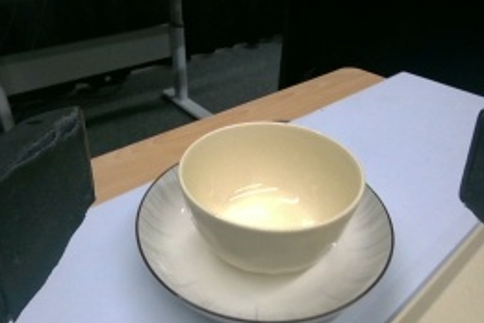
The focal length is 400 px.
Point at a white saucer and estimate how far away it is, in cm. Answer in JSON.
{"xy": [258, 301], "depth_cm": 25.6}
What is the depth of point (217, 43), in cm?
249.4
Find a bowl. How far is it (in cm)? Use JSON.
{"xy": [269, 175], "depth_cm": 32.7}
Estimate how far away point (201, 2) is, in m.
2.301
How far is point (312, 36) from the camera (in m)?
1.415
